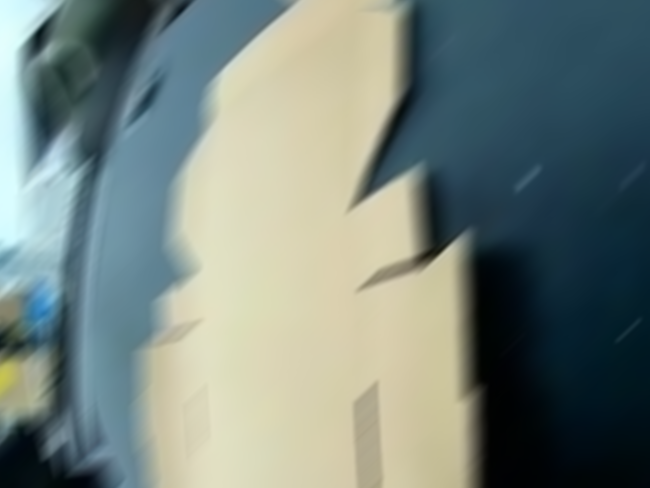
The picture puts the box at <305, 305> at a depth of 9.2 inches.
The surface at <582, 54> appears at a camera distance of 5.9 inches.
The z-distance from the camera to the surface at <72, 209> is 55.2 inches.
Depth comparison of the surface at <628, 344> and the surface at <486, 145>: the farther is the surface at <486, 145>.
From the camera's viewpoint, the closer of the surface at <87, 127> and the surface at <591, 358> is the surface at <591, 358>.
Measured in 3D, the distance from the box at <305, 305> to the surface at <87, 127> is 75.7 inches.
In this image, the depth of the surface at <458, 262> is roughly 6.0 inches.
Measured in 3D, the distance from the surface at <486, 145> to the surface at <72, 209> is 60.6 inches.
